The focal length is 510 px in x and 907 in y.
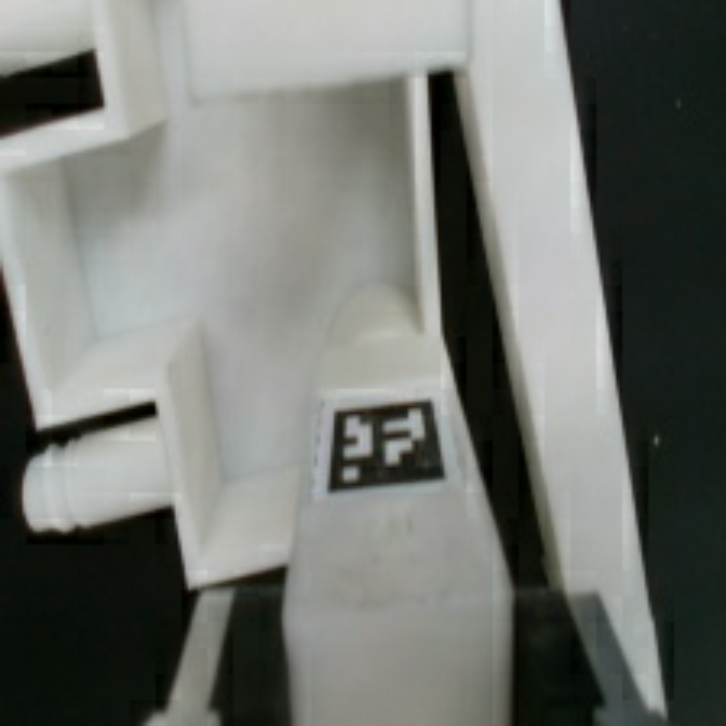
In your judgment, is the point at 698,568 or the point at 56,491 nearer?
the point at 56,491

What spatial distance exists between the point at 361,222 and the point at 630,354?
8.4 cm

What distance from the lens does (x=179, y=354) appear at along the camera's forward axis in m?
0.14

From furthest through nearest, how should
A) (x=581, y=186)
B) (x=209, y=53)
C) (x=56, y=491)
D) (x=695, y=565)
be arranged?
(x=695, y=565), (x=56, y=491), (x=581, y=186), (x=209, y=53)

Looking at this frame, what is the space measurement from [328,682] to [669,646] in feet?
0.52

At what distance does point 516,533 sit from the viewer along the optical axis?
0.546 ft

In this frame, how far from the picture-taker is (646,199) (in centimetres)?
14.7

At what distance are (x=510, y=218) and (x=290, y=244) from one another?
0.06 metres

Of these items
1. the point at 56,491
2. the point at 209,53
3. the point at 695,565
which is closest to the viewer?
the point at 209,53

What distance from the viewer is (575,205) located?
4.74 inches

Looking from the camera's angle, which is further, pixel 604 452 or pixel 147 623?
pixel 147 623

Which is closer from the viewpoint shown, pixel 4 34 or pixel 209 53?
pixel 209 53

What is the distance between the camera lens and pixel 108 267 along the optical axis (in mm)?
150

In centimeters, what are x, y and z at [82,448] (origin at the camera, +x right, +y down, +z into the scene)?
(-8.2, 1.5, 14.7)

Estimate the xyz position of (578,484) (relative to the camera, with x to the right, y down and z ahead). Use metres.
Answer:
(0.055, 0.019, 0.133)

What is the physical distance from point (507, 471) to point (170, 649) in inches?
4.66

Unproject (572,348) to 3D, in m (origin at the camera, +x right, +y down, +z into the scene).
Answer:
(0.050, -0.001, 0.127)

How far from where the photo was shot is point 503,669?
0.07 meters

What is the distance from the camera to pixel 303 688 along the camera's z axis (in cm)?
6.6

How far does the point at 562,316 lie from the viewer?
125mm

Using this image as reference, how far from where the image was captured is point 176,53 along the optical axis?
13.9cm

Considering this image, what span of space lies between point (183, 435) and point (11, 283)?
0.04 m

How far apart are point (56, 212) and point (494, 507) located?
0.14 metres
